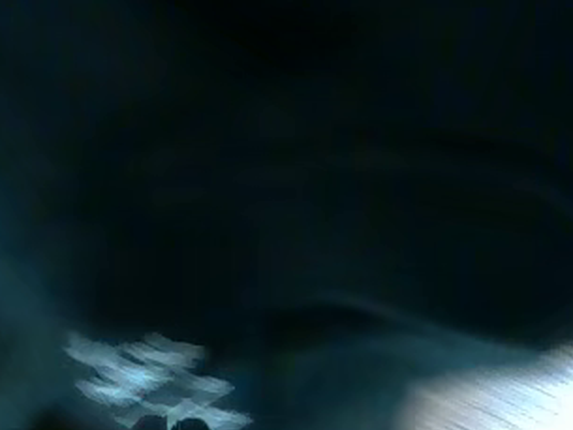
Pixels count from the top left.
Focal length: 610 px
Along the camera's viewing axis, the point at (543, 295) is 14 cm out.
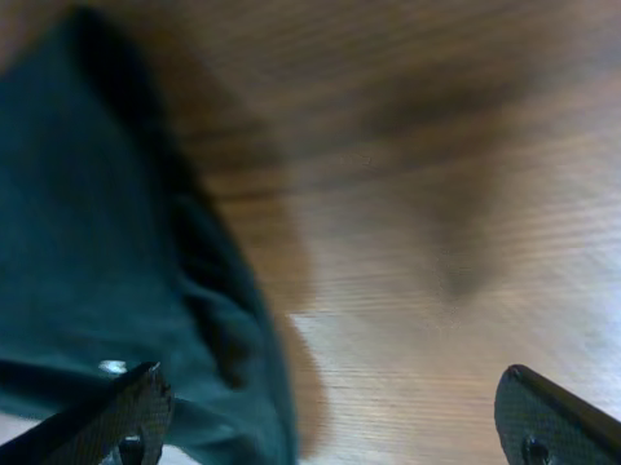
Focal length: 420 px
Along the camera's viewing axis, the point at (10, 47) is 14 cm out.
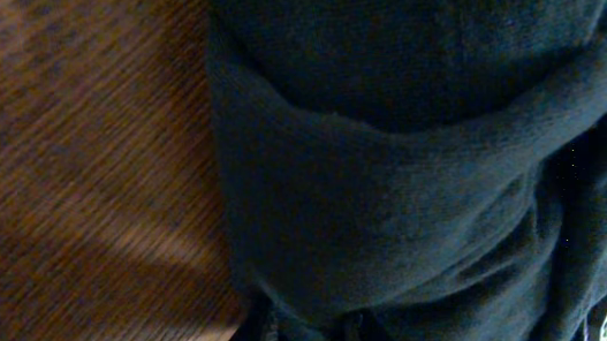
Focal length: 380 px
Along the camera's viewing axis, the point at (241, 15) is 6 cm out.
